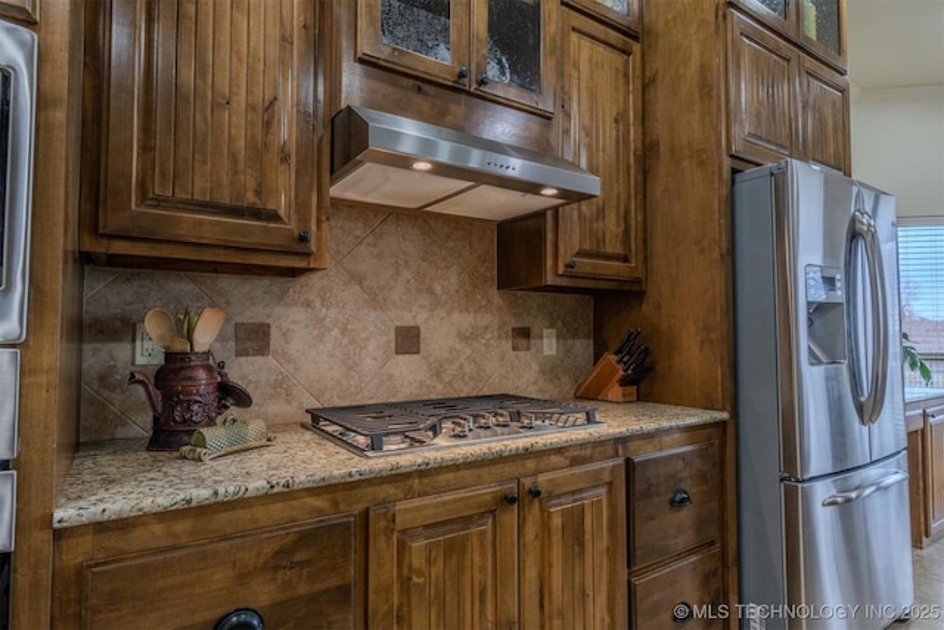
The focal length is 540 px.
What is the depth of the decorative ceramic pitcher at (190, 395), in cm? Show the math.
Opposite edges: (146, 449), (250, 394)
Real size ≈ 27.8 cm
Size in the image = √((250 − 146)² + (449 − 394)²) = 118 px
Distance from the camera = focal length × real size ÷ size in the image = 540 × 27.8 ÷ 118 = 127.2 cm
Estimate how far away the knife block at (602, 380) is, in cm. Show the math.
Opposite edges: (575, 392), (637, 391)
Real size ≈ 25.0 cm
Size in the image = √((637 − 575)² + (392 − 391)²) = 62 px
Distance from the camera = focal length × real size ÷ size in the image = 540 × 25.0 ÷ 62 = 217.7 cm
